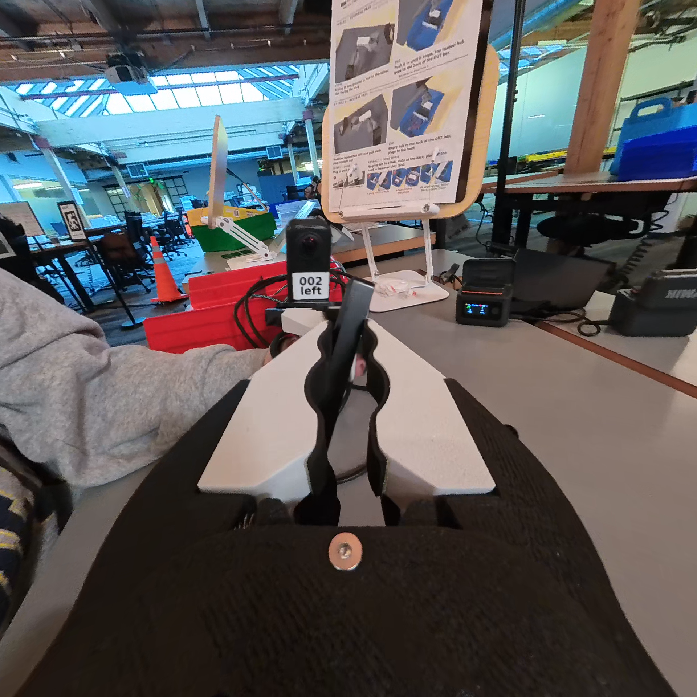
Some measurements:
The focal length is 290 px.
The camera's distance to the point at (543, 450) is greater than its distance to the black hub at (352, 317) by 0.12 m.
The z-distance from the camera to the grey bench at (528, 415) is 0.29 m.
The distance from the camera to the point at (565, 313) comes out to 0.45 m.
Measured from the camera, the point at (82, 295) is 3.52 m away.
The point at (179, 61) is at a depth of 4.48 m.
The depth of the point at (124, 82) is 4.27 m.
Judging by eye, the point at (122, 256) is 3.87 m from the camera.
